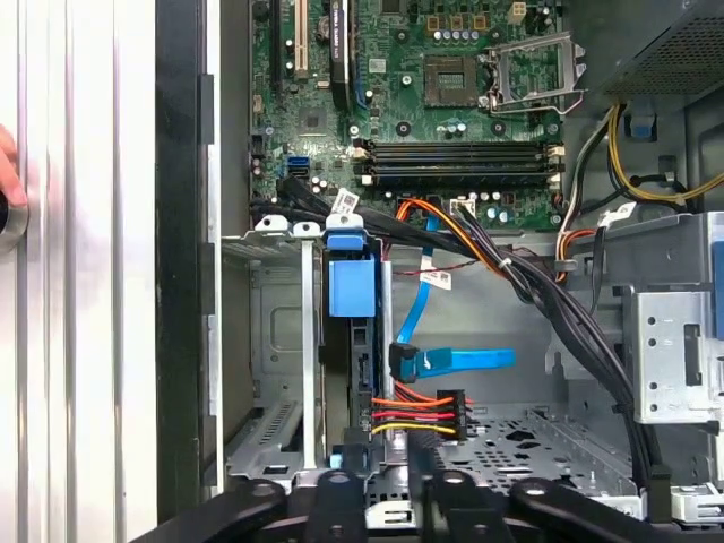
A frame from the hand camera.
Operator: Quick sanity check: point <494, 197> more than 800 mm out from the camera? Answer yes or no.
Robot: No
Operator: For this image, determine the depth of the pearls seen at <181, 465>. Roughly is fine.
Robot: No pearls visible
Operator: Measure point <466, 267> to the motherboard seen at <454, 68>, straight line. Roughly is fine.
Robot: Approx. 159 mm
